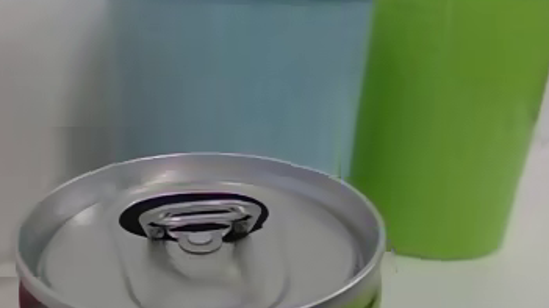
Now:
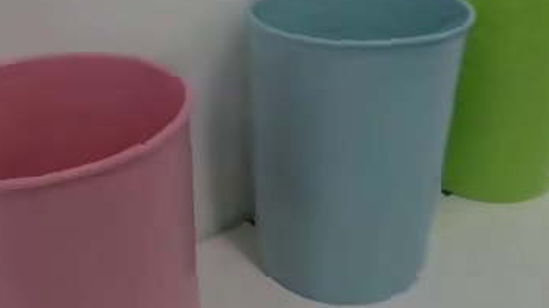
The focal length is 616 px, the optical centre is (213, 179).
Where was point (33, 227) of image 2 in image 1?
out of view
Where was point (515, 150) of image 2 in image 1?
[453, 195]
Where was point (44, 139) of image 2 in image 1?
out of view
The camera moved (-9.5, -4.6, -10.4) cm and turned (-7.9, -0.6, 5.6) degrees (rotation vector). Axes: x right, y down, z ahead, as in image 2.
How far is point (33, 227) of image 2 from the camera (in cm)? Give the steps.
Match in image 1: out of view, so can't triangulate
Depth ≈ 27.4 cm
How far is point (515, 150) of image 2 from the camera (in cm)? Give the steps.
Match in image 1: (453, 195)
Lens distortion: small
Corrected for the turn = (453, 195) rotated by (7.9, 0.6, -5.6) degrees = (459, 86)
Parallax in y = 86 − 150 = -64 px
Pixels from centre = 86 − 179 = -93 px
Depth = (focal length × move down − pixels from centre × move ahead) ÷ parallax = (616 × (-4.6) − (-93) × (-10.4)) ÷ (-64) = (-2833.6 − 967.2) ÷ (-64) = -3800.8 ÷ (-64) = 59.4 cm
